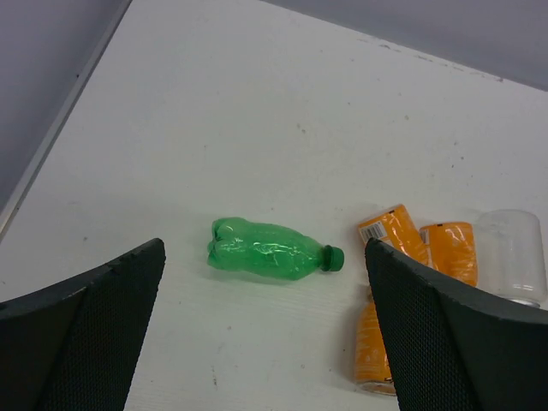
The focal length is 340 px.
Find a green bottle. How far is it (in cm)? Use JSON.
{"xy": [269, 250], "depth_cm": 36.7}
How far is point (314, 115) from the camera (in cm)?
50.1
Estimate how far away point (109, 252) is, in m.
0.377
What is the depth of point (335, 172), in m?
0.472
